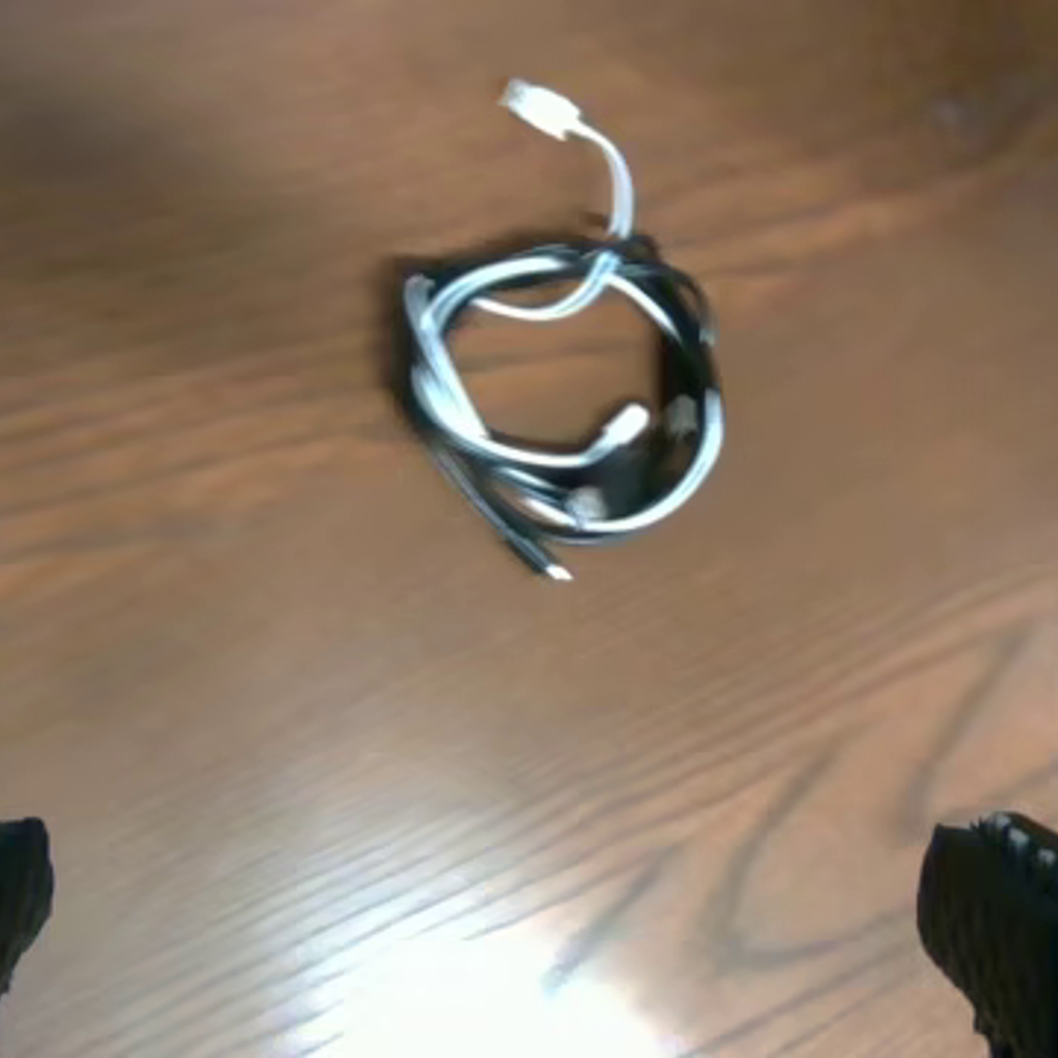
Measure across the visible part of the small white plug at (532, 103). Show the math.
True span ≈ 3.2 cm
Edge pixels: (506, 90), (577, 126)
Apparent span = √((577 - 506)² + (126 - 90)²) = 80 px
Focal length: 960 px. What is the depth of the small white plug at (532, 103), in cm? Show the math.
Distance from the camera = focal length · true span / apparent span = 960 · 3.2 / 80 = 38.4 cm
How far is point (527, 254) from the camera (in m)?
0.364
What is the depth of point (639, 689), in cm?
36.9
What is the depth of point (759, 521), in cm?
39.2
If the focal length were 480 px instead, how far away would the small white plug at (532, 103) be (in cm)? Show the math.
Distance from the camera = focal length · true span / apparent span = 480 · 3.2 / 80 = 19.2 cm
